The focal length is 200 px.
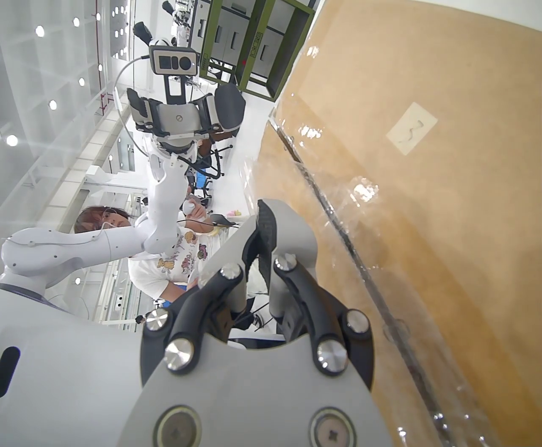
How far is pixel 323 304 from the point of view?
68mm

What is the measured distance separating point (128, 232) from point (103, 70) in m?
6.875

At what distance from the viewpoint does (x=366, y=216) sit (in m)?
0.119

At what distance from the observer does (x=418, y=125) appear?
0.093 m

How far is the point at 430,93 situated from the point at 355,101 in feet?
0.163

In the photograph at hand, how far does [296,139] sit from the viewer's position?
0.197 m

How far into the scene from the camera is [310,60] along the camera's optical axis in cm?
18.1

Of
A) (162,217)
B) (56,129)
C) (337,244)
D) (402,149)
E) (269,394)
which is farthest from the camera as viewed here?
(56,129)

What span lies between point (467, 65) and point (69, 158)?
667.5 cm

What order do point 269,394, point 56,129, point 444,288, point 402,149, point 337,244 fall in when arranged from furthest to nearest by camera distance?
point 56,129 > point 337,244 > point 402,149 > point 444,288 > point 269,394

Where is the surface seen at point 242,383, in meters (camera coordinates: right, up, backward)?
(-0.005, -0.044, -0.050)

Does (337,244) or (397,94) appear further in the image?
(337,244)

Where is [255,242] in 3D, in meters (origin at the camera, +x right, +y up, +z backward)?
(-0.004, -0.015, -0.107)

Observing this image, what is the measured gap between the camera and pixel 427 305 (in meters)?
0.085

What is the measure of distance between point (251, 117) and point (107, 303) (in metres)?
4.700

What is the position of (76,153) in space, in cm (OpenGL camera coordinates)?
(-461.0, 151.5, -484.2)

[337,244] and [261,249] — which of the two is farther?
[337,244]

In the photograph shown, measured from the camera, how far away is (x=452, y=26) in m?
0.078

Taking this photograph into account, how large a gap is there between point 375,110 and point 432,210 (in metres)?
0.068

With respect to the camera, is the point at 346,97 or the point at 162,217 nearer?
the point at 346,97

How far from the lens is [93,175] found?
4768mm

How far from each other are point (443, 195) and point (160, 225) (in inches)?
22.68

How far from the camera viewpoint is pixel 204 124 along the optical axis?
291 mm
